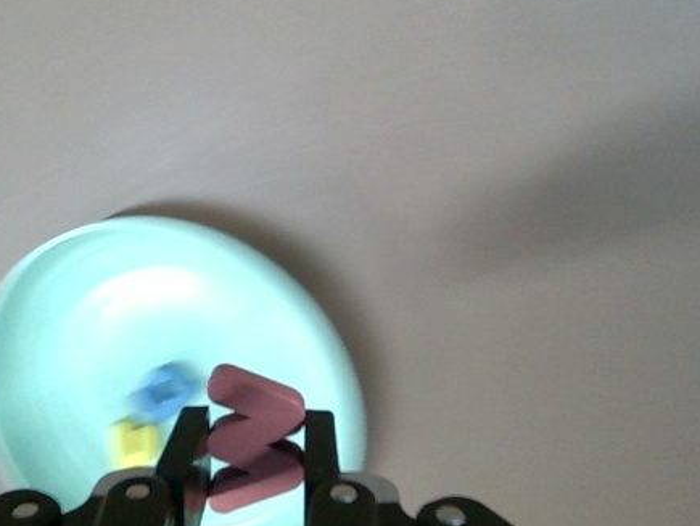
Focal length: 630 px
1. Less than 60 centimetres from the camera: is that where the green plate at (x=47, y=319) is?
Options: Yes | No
Yes
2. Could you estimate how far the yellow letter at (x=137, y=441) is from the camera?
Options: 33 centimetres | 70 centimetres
33 centimetres
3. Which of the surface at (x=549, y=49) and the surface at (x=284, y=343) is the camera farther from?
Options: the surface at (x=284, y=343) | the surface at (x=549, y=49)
the surface at (x=284, y=343)
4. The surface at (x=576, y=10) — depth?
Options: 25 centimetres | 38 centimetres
25 centimetres
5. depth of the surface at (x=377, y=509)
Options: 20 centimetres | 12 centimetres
12 centimetres
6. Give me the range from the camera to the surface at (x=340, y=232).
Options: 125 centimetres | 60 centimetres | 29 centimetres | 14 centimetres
29 centimetres
